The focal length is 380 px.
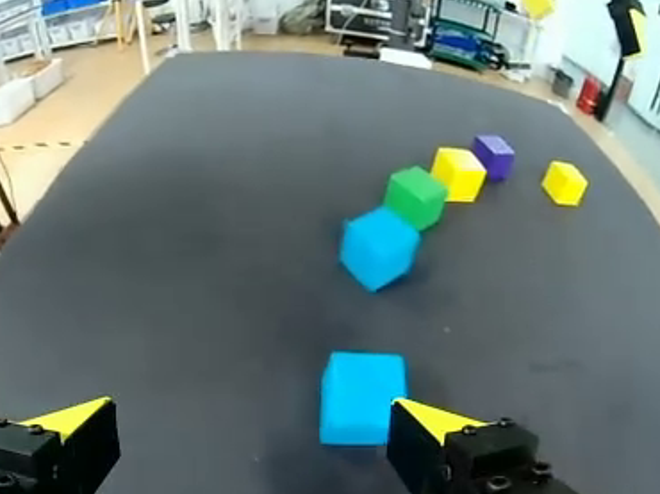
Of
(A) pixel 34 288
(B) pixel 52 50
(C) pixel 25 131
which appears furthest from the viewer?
(B) pixel 52 50

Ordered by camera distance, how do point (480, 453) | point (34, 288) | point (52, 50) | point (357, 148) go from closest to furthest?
1. point (480, 453)
2. point (34, 288)
3. point (357, 148)
4. point (52, 50)

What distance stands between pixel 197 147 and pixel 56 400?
0.754 ft

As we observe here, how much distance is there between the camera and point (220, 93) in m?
0.382

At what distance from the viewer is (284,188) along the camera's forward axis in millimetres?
269

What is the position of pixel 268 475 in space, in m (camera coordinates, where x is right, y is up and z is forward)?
(-0.022, -0.093, 0.132)

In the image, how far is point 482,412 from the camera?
0.543 ft

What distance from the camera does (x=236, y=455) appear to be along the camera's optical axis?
13.6cm

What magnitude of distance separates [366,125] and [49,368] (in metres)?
0.333

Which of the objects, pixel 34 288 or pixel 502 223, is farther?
pixel 502 223

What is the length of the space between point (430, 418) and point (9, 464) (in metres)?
0.099

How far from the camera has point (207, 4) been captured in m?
3.158

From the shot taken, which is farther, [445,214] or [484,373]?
[445,214]

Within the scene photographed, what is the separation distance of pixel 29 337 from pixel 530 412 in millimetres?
274

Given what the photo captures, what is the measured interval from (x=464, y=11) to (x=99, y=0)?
155.46 inches

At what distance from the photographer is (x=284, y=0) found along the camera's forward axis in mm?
3340

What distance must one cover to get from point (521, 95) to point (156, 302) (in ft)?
2.082

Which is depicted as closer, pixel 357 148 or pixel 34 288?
pixel 34 288

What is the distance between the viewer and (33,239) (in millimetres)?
201

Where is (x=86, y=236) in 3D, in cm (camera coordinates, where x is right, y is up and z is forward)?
(-15.8, 0.9, 21.0)

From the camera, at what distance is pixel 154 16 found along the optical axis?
9.572 feet

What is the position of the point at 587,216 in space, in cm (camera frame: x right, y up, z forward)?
(26.5, 3.5, 31.8)

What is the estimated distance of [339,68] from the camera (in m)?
0.478
